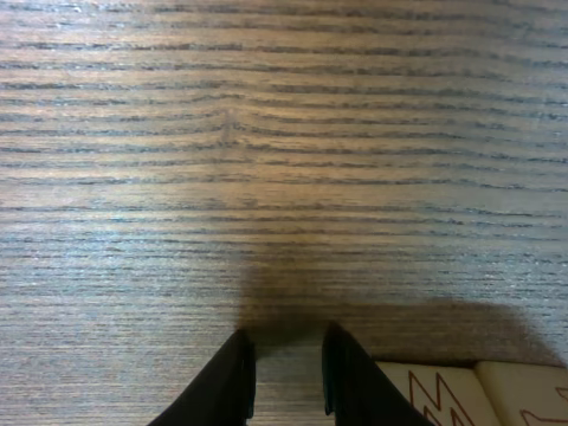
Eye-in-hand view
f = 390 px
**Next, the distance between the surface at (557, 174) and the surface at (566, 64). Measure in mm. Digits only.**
22

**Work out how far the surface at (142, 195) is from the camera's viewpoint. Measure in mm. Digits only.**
78

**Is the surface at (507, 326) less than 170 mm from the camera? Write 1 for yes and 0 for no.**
1

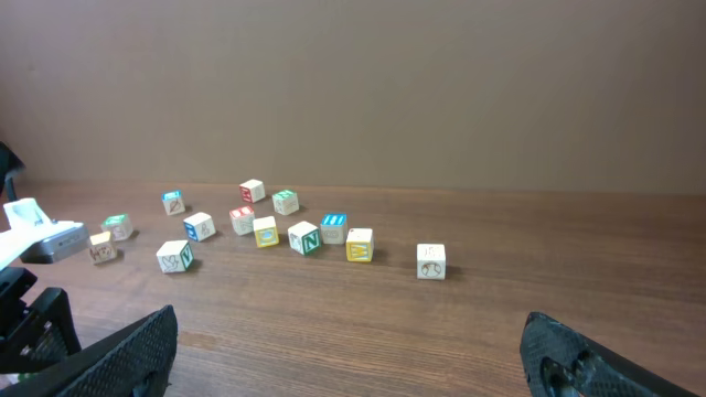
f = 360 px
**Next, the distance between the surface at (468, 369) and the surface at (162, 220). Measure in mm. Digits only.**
528

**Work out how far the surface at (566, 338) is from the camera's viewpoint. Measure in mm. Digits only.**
77

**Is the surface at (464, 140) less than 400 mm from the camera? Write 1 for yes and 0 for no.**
0

